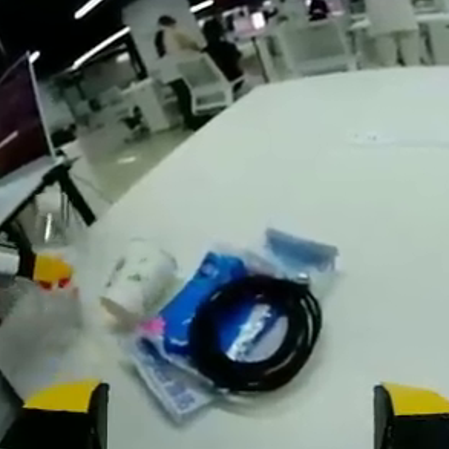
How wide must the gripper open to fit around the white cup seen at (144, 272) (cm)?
6.0 cm

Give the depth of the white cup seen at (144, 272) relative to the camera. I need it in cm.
34.6 cm

